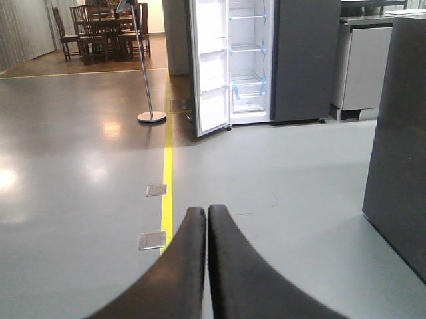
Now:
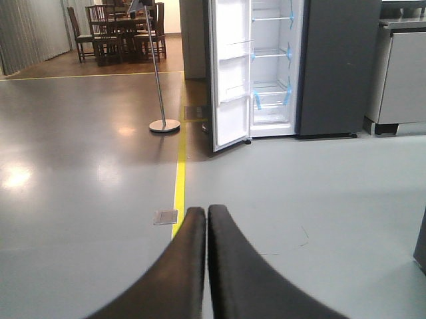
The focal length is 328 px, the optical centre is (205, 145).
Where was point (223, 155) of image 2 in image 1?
[206, 140]
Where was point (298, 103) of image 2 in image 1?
[272, 92]
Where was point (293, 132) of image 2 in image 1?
[269, 119]
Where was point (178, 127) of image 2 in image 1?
[165, 118]
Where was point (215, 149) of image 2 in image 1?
[198, 135]
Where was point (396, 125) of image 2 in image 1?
[358, 111]
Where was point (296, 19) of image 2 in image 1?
[268, 17]
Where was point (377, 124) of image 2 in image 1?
[342, 110]
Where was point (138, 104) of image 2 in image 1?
[125, 98]
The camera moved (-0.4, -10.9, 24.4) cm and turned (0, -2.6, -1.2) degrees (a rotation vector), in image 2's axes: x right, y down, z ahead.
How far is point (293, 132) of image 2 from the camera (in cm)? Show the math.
Same point in image 1: (269, 119)
Lens distortion: small
With the camera's turn undone = (269, 119) rotated by (0, 2.6, 1.2) degrees = (285, 120)
Shift in y = 120 - 132 = -12 px
Pixels from centre = 120 - 145 = -25 px
Depth = (focal length * move down - pixels from centre * move ahead) / shift = (328 * (-10.9) - (-25) * 24.4) / (-12) = (-3575.2 - (-610)) / (-12) = -2965.2 / (-12) = 247.1 cm
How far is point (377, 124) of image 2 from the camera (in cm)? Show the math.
Same point in image 1: (342, 110)
Lens distortion: small
With the camera's turn undone = (342, 110) rotated by (0, 2.6, 1.2) degrees = (361, 112)
Shift in x = 361 - 377 = -16 px
Pixels from centre = 361 - 205 = 156 px
Depth = (focal length * move right - pixels from centre * move ahead) / shift = (328 * (-0.4) - 156 * 24.4) / (-16) = (-131.2 - 3806.4) / (-16) = -3937.6 / (-16) = 246.1 cm
